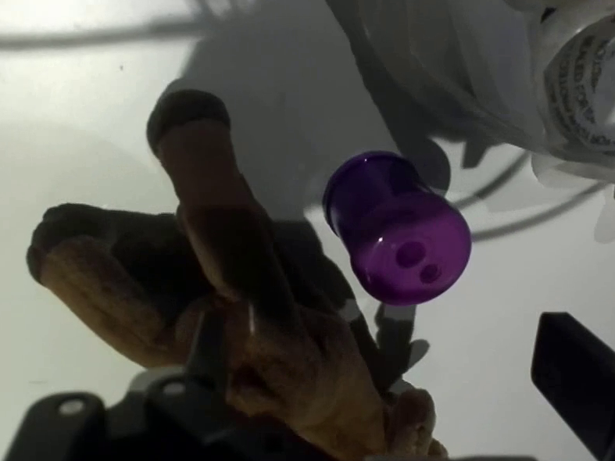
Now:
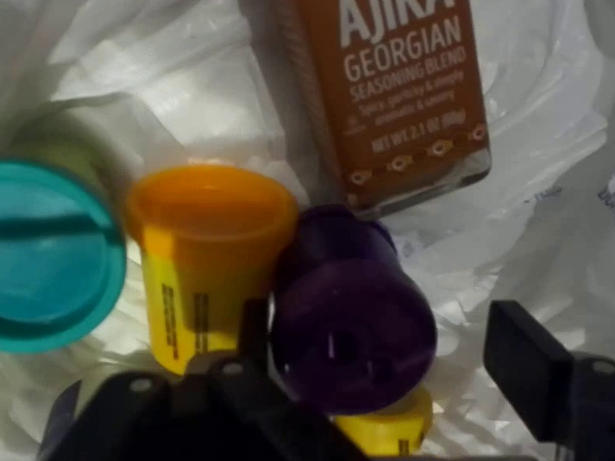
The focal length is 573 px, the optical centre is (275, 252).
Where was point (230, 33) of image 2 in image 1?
out of view
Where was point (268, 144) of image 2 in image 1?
out of view
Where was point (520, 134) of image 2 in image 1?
out of view
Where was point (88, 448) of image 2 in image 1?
on the gripper
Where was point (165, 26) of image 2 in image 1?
out of view
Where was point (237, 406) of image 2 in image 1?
on the gripper
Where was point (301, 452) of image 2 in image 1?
on the gripper
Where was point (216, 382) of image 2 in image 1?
on the gripper
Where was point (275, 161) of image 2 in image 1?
out of view
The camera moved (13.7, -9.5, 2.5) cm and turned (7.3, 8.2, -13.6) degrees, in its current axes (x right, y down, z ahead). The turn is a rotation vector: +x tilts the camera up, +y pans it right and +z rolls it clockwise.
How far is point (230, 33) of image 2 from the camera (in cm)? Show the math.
Match in image 1: out of view, so can't triangulate
Depth by eye ~ 16.6 cm
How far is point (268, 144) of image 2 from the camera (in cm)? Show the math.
Match in image 1: out of view, so can't triangulate
Depth by eye ~ 18.2 cm
